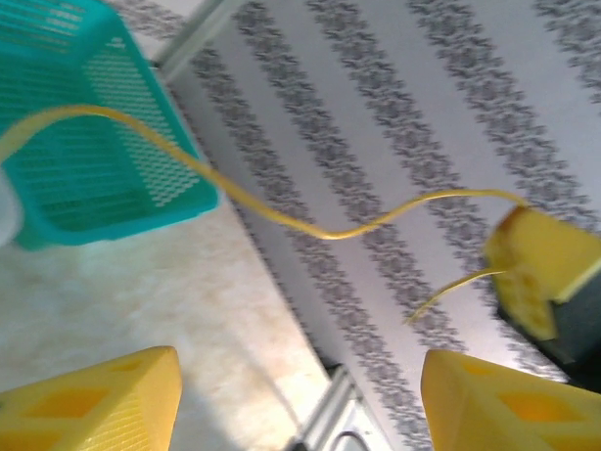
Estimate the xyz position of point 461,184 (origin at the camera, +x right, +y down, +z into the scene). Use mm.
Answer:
(263, -67, 630)

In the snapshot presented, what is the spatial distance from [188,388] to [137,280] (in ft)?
0.51

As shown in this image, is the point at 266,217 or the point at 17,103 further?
the point at 266,217

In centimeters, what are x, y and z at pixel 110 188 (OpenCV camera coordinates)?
(-26.6, -5.2, 53.3)

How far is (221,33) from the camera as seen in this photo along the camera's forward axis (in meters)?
0.76

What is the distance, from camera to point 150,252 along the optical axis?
1.775 feet

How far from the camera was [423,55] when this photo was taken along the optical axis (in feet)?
2.02

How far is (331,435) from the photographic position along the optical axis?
658 millimetres

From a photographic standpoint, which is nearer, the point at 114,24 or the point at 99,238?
the point at 99,238

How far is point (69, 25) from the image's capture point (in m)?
0.54

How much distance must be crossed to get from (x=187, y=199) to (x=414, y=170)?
37.6 cm

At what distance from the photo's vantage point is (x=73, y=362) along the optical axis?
396mm

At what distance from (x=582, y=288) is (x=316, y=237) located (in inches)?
23.99

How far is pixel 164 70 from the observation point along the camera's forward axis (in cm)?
81.4

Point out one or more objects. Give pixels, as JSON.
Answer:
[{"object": "yellow cable", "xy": [324, 234]}]

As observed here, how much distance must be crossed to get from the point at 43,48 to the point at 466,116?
637 mm

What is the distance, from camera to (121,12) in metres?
0.65

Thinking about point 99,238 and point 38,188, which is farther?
point 38,188
